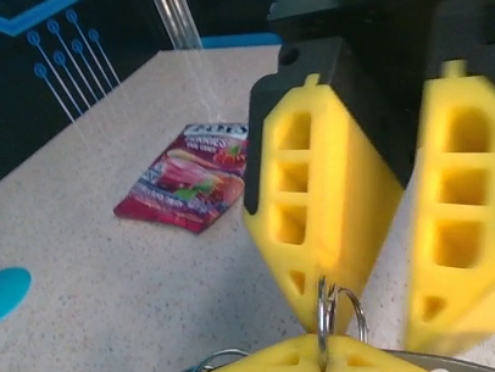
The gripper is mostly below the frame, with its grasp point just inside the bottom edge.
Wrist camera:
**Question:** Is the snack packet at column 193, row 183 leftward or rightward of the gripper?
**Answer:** Left.

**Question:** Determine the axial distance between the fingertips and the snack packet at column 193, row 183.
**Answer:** 352mm.

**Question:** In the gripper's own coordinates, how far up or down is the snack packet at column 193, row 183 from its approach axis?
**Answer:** Down 136mm.

